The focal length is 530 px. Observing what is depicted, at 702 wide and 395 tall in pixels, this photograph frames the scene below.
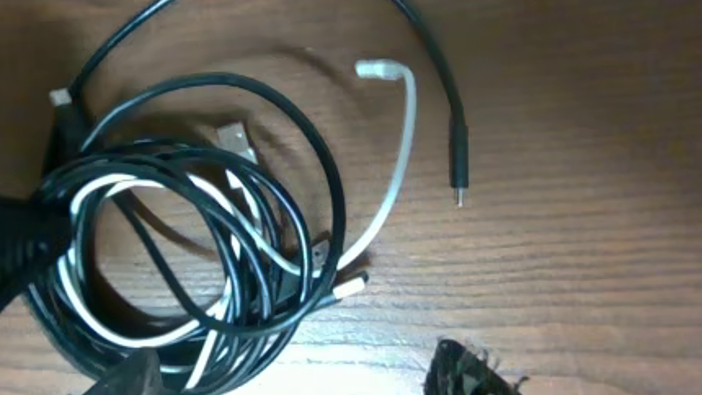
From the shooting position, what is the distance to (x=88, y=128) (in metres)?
0.22

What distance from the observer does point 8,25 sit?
229 millimetres

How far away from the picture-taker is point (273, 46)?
0.744ft

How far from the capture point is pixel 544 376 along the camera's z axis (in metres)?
0.22

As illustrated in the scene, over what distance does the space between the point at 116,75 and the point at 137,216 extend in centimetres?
6.4

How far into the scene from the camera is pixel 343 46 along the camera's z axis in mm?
226

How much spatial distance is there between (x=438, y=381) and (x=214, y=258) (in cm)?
15.3

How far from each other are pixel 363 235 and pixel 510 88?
84mm

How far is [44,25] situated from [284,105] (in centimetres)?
12.1

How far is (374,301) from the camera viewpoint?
0.736ft

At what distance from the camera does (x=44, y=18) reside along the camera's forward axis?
0.750 ft

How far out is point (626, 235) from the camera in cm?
22.3

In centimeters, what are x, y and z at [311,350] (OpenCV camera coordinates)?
(-1.8, 6.5, 22.4)

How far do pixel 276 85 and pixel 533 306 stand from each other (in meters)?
0.14

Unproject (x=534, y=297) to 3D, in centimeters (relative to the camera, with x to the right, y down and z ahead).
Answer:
(7.3, 4.1, 22.3)

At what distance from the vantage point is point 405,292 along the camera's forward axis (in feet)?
0.73

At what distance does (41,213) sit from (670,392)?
25.5 cm

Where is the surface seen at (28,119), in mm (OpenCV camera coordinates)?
(-149, -36, 228)
